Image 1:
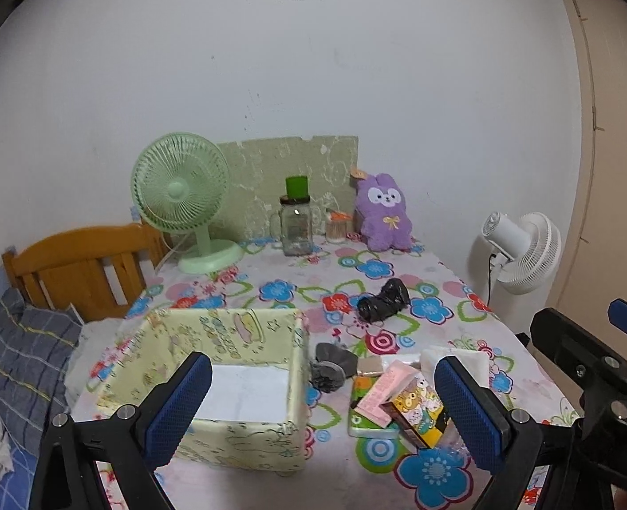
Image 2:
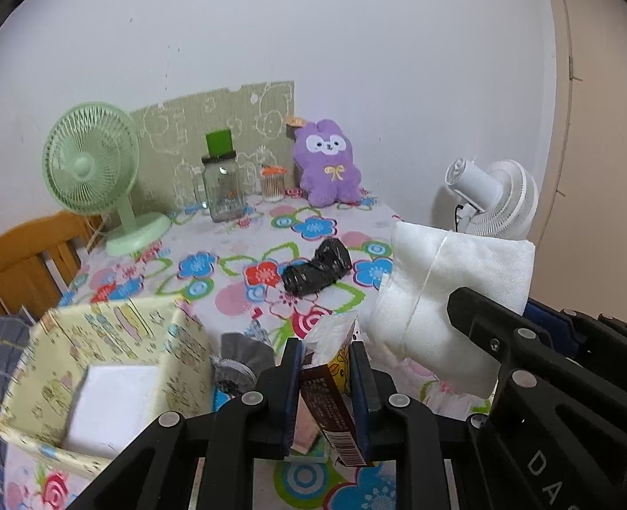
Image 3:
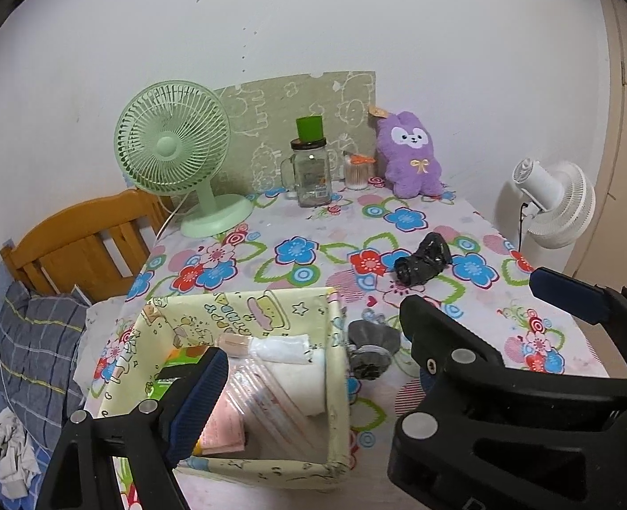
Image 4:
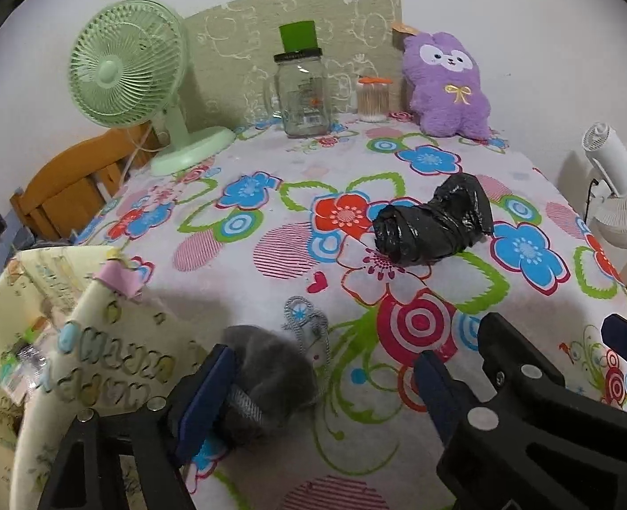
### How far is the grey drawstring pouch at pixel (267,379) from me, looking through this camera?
10.5 cm

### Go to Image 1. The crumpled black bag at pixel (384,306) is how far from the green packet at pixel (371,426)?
21.3 cm

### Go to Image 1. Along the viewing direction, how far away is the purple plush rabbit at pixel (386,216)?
65.0 cm

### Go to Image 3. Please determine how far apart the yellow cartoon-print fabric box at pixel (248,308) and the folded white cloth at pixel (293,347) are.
5.4 cm

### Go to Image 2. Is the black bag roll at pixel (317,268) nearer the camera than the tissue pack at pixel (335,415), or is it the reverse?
the tissue pack

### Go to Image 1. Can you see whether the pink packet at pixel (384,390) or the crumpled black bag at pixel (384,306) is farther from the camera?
the crumpled black bag

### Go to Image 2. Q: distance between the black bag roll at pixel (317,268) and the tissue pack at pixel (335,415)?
24.7 cm

